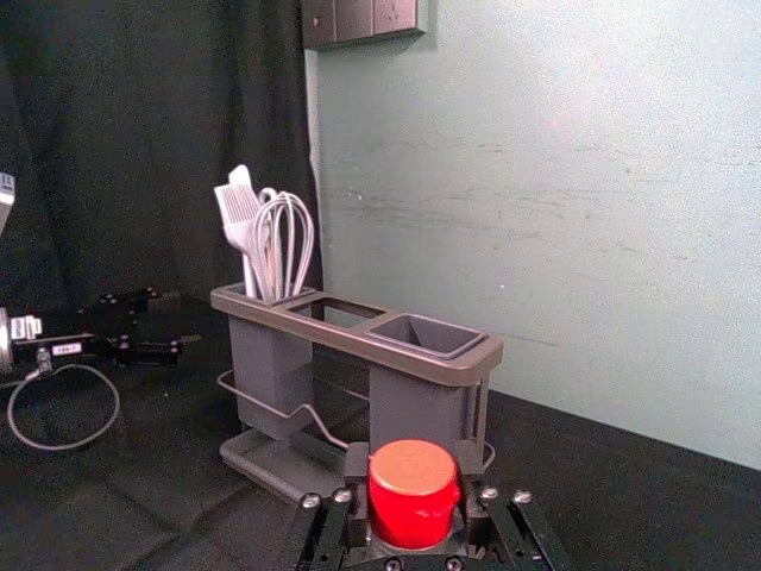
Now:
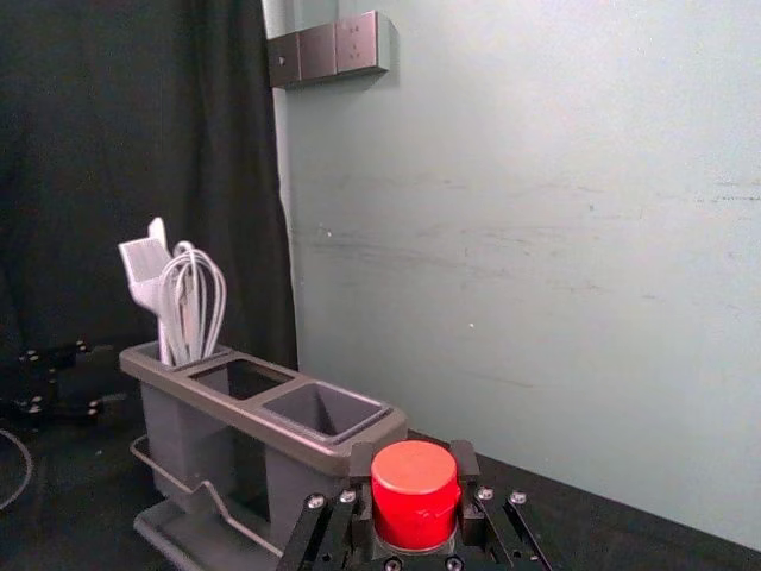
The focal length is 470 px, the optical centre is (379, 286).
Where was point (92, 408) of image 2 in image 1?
[173, 347]
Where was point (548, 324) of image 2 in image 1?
[578, 284]
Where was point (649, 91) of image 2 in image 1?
[693, 54]
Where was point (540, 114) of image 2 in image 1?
[580, 78]
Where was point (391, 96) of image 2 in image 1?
[428, 59]
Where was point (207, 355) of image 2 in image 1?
[295, 293]
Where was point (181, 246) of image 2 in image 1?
[265, 192]
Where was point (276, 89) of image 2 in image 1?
[308, 51]
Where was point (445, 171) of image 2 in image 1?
[481, 135]
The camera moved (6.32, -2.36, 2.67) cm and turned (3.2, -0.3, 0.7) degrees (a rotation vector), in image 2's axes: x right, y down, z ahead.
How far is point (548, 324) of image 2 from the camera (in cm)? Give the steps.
Match in image 1: (578, 284)
Lens distortion: small
Corrected for the turn = (578, 284) rotated by (-3.2, 0.3, -0.7) degrees = (581, 308)
Shift in x = 581 − 548 = 33 px
Pixels from centre = 581 − 379 = 202 px
Depth = (focal length × move right − pixels from centre × move ahead) ÷ shift = (470 × 6.32 − 202 × 2.67) ÷ 33 = (2970.4 − 539.34) ÷ 33 = 2431.06 ÷ 33 = 73.7 cm
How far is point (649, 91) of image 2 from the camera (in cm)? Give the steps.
Match in image 1: (693, 54)
Lens distortion: small
Corrected for the turn = (693, 54) rotated by (-3.2, 0.3, -0.7) degrees = (686, 81)
Shift in x = 686 − 649 = 37 px
Pixels from centre = 686 − 379 = 307 px
Depth = (focal length × move right − pixels from centre × move ahead) ÷ shift = (470 × 6.32 − 307 × 2.67) ÷ 37 = (2970.4 − 819.69) ÷ 37 = 2150.71 ÷ 37 = 58.1 cm
